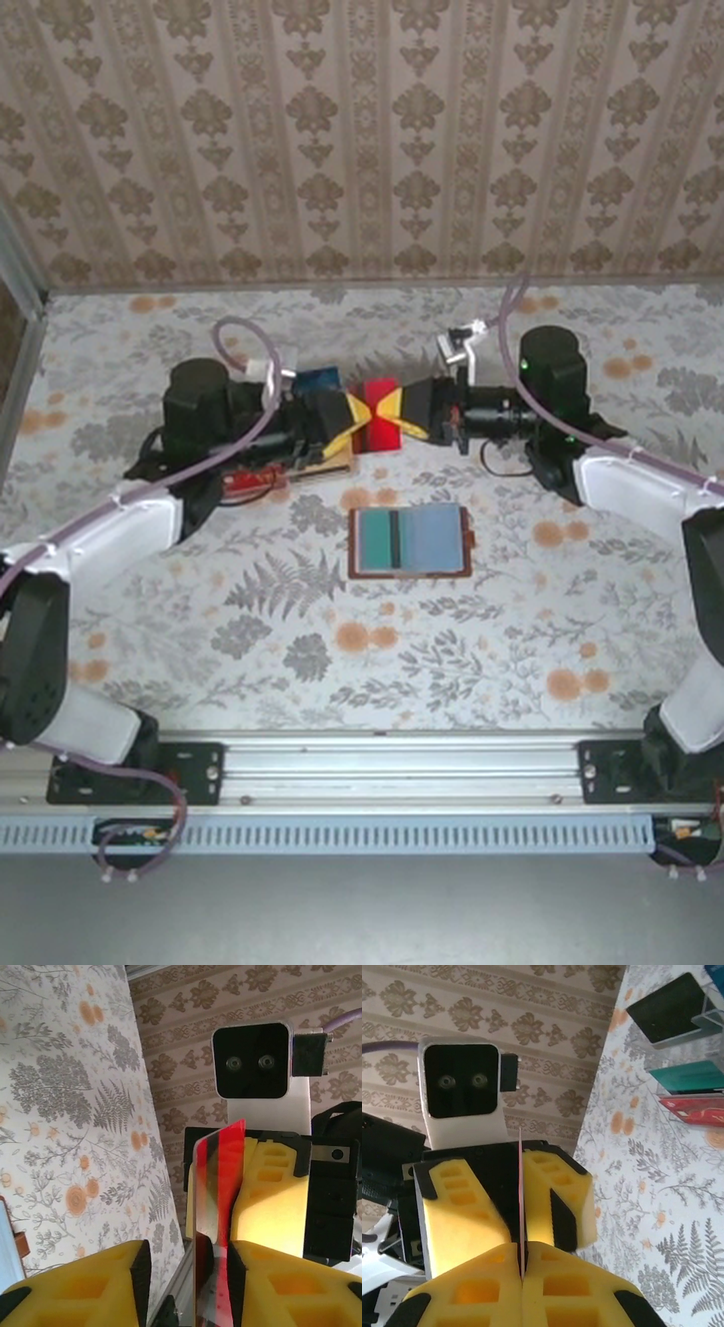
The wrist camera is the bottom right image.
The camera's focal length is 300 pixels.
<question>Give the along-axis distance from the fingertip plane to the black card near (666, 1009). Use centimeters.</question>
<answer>Still 21.2 cm.</answer>
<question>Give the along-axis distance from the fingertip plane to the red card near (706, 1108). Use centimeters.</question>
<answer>Still 19.0 cm.</answer>
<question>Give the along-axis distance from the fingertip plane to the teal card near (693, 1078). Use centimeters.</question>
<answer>Still 20.4 cm.</answer>
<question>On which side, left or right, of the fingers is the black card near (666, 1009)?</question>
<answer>Right.</answer>
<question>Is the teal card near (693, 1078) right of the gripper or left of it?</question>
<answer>Going by the photo, right.</answer>
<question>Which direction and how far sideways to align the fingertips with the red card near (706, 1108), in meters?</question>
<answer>0.176 m right, more or less.</answer>
